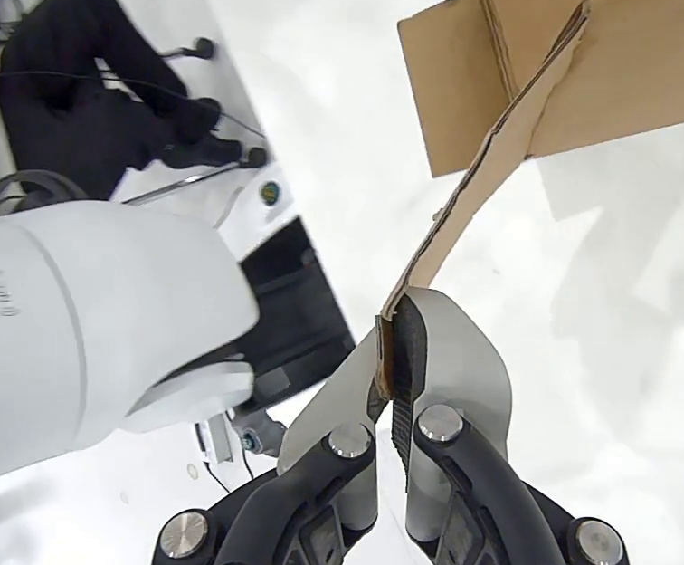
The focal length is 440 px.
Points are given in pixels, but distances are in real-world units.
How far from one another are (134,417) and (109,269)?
147 mm

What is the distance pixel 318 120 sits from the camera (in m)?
0.373

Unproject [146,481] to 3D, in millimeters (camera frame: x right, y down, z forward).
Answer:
(-943, 945, 2163)

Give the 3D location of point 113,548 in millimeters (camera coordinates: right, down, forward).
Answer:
(-1298, 1491, 2521)

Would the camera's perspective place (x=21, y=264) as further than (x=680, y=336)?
Yes

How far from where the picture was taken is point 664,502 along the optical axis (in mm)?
239

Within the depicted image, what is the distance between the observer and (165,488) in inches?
83.47

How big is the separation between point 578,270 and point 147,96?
3.362 ft

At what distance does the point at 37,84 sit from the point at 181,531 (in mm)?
1135

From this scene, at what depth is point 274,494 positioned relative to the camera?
75 millimetres

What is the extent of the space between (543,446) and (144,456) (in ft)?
7.313

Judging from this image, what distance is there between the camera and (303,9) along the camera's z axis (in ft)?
1.196

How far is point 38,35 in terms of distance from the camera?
0.934m

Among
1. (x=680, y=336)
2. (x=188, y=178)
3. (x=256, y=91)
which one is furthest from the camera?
(x=188, y=178)

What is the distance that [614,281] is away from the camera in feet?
0.799

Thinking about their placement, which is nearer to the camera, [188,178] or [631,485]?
[631,485]

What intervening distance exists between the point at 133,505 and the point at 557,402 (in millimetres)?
2558

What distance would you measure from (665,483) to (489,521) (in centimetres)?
26.5

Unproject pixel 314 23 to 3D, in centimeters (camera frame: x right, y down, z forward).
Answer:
(-2.4, -20.7, 36.0)

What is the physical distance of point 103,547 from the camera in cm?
259.8

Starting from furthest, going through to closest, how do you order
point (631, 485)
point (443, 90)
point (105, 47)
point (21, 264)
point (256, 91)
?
point (105, 47) > point (256, 91) > point (21, 264) > point (631, 485) > point (443, 90)

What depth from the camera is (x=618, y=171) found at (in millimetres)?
235

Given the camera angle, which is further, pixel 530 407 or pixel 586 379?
pixel 530 407
